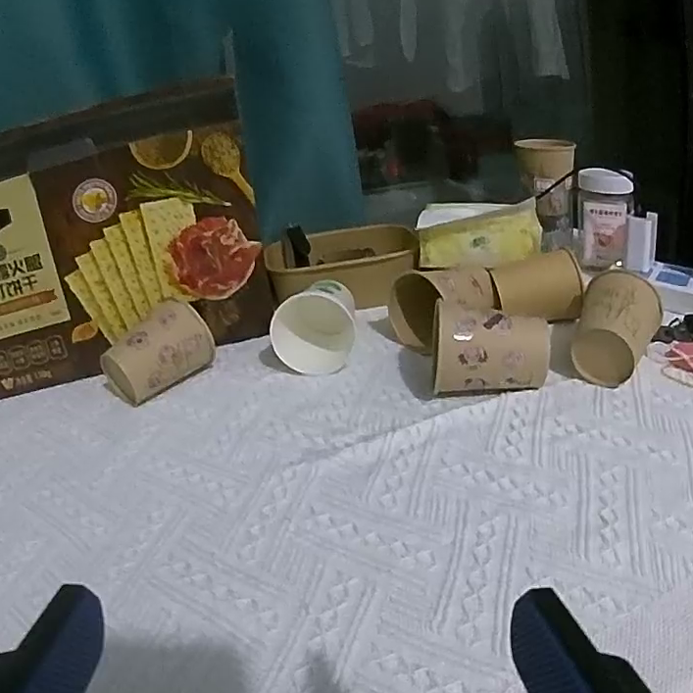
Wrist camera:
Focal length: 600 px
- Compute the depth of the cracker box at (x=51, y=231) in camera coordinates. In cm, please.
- Roughly 51.1 cm
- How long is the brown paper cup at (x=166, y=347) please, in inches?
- Roughly 3.8 in
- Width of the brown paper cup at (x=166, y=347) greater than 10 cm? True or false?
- False
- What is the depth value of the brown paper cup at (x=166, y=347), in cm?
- Roughly 51.4 cm
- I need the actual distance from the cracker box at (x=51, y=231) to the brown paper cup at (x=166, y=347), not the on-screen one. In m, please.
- Roughly 0.164 m
